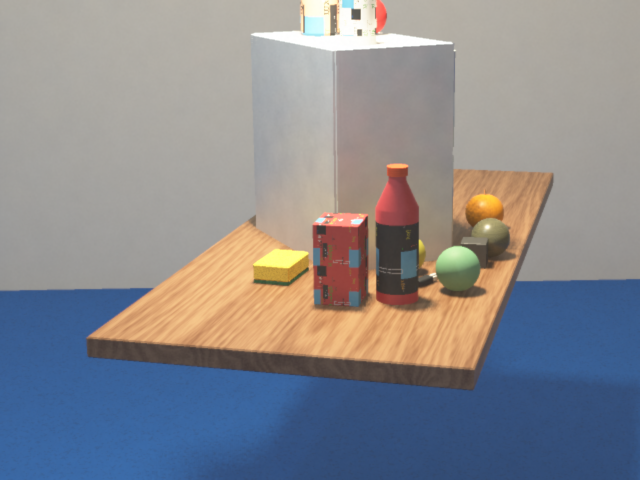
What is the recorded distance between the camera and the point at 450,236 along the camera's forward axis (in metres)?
1.93

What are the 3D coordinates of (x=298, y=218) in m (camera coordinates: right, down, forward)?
(-0.036, -0.036, 1.968)

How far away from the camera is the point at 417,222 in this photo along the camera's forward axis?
1686mm

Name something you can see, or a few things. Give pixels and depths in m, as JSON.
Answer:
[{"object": "ball", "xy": [493, 235], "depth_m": 1.904}, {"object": "bottle", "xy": [397, 240], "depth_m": 1.675}]

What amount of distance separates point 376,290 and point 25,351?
2.30 metres

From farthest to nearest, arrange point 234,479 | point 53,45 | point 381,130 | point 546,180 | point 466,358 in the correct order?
point 53,45 > point 234,479 > point 546,180 > point 381,130 > point 466,358

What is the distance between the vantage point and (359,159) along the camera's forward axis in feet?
5.99

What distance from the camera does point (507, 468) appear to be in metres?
2.90

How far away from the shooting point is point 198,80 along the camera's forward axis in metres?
4.22

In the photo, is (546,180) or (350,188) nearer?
(350,188)

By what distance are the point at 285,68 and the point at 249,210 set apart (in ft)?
7.93

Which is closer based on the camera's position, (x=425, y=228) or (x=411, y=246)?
(x=411, y=246)

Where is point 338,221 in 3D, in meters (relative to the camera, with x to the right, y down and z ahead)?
(0.027, -0.027, 1.693)

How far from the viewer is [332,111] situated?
70.71 inches

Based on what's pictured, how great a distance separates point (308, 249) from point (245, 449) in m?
1.21

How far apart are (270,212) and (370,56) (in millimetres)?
403

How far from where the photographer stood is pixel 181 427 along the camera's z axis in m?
3.16

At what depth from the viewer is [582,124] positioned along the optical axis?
427.9cm
